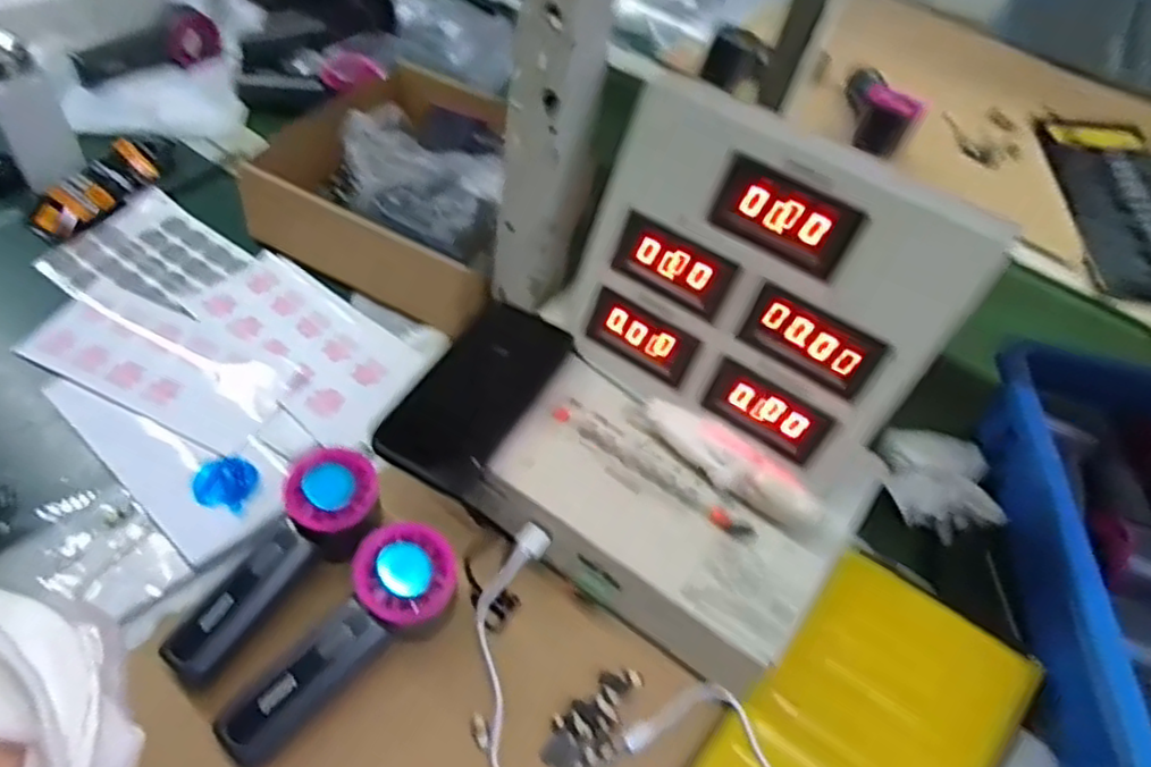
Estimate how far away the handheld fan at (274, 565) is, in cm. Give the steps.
Endpoints: (366, 455), (183, 683)
Actual size ≈ 17.6 cm
Size in pixels = √((366 − 183)² + (683 − 455)²) = 292 px
Focal length ≈ 750 px
Distance = focal length × actual size / size in pixels = 750 × 17.6 / 292 = 45.2 cm
